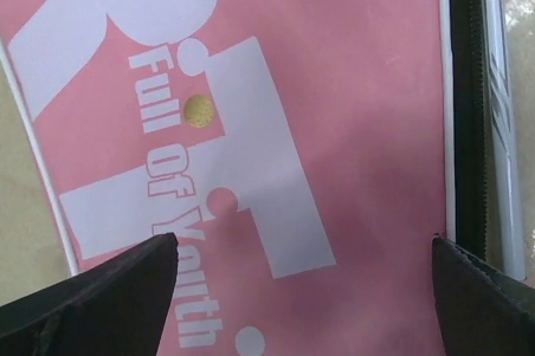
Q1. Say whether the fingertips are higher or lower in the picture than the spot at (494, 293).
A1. higher

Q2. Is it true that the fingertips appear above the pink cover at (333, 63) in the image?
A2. no

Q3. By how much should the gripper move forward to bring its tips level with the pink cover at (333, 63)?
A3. 4.2 centimeters

